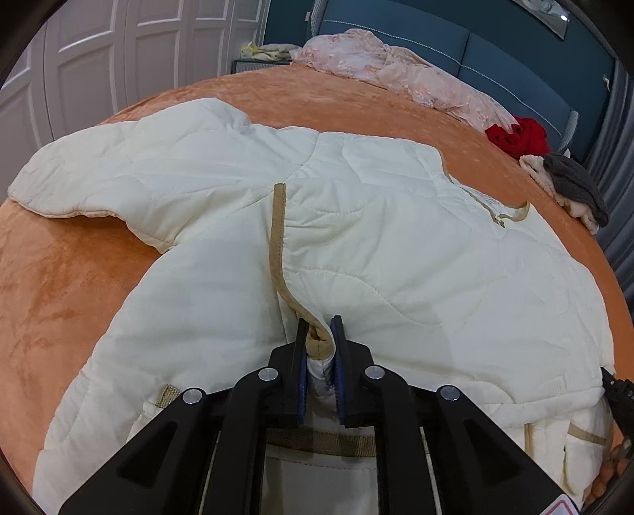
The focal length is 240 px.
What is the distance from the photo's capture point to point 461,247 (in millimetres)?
157

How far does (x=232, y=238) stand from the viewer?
0.12m

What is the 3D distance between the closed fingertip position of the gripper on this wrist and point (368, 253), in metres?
0.05

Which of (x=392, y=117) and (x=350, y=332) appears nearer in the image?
(x=350, y=332)

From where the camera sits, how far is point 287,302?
114mm

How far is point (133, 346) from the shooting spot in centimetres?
7.9

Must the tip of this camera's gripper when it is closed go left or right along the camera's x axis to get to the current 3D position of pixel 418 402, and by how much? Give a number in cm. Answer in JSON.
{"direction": "right", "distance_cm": 3.3}

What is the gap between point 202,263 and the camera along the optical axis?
0.11 meters

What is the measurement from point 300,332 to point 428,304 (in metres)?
0.08

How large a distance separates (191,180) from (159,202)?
27mm

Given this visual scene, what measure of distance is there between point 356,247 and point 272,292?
0.184 feet

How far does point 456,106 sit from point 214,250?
119.0 centimetres

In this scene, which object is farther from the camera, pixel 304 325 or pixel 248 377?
pixel 304 325

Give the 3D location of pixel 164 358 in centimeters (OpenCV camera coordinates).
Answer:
(-6.4, 3.8, 8.3)

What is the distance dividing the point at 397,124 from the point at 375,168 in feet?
1.02

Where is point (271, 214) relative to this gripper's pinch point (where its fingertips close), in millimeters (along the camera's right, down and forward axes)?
(-27, -66, 10)

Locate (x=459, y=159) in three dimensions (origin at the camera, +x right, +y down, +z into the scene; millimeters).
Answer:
(273, -206, 383)

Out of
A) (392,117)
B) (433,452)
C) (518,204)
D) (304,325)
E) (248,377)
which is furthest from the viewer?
(392,117)

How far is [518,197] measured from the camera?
364 millimetres

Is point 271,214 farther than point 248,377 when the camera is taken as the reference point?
Yes

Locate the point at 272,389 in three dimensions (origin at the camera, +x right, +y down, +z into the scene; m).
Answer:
(-0.014, 0.039, 0.071)

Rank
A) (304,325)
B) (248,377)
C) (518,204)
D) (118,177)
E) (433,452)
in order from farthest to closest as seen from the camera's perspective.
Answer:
(518,204) → (118,177) → (304,325) → (248,377) → (433,452)

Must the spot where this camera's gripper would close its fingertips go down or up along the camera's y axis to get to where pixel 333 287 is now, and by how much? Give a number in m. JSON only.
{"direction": "up", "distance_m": 0.024}

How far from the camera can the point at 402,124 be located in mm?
439

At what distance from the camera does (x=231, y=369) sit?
9.2cm

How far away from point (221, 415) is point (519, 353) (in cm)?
17.5

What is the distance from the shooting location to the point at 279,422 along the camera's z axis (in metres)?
0.06
